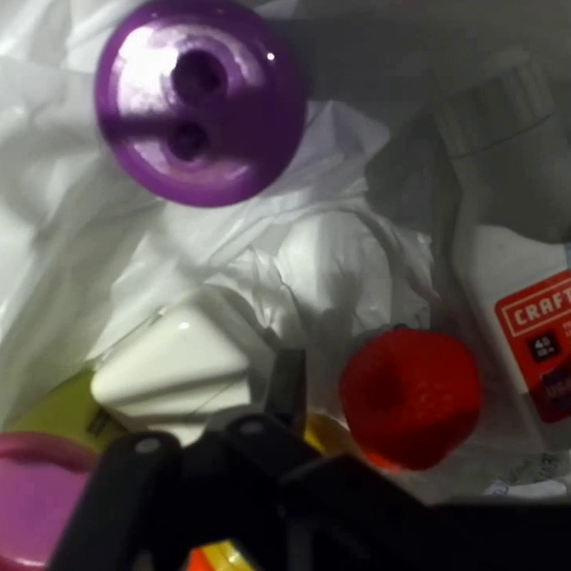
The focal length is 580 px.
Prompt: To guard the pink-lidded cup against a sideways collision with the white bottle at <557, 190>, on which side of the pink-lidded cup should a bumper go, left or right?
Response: Right.

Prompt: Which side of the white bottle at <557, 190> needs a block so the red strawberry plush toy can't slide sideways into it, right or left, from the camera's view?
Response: Left.

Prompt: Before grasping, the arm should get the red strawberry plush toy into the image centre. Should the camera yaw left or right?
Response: Right.

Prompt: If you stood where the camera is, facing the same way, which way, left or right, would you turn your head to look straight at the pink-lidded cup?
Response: Left.

